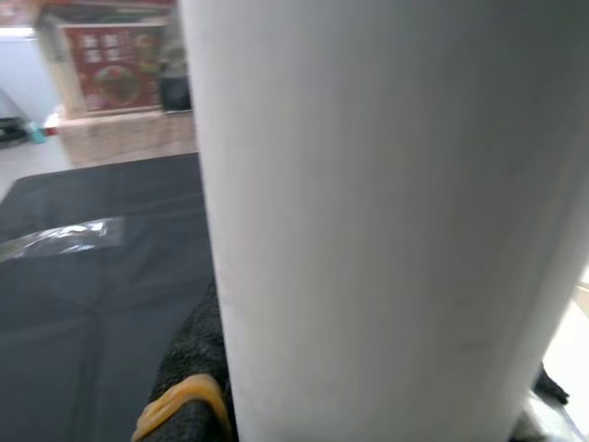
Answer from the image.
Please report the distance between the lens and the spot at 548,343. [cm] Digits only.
6.2
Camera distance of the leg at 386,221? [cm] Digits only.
4.7
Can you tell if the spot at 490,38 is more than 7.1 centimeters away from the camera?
no
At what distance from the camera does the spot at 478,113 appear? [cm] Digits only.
4.1
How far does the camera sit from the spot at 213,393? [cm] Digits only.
6.4
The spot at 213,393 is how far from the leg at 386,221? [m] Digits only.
0.043
